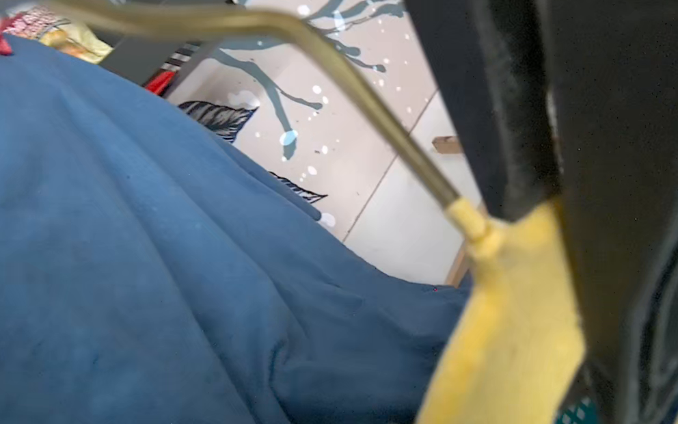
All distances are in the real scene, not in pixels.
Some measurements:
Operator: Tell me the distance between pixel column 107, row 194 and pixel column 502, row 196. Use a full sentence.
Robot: Pixel column 107, row 194 and pixel column 502, row 196 sit about 297 millimetres from each other.
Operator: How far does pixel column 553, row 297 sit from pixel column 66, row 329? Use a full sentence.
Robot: The straight-line distance between pixel column 66, row 329 and pixel column 553, row 297 is 217 millimetres.
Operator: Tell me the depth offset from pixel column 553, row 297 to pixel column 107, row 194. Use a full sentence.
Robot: Behind pixel column 553, row 297, at a greater camera distance, sits pixel column 107, row 194, by 253 millimetres.
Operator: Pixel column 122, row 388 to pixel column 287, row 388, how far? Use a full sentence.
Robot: Taking depth into account, pixel column 122, row 388 and pixel column 287, row 388 are 128 millimetres apart.
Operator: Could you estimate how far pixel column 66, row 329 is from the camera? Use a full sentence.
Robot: From where the picture was taken, pixel column 66, row 329 is about 224 millimetres away.
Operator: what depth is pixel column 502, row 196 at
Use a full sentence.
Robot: Pixel column 502, row 196 is at a depth of 58 millimetres.
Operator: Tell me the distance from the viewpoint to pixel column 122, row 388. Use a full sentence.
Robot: The distance from the camera to pixel column 122, row 388 is 227 millimetres.
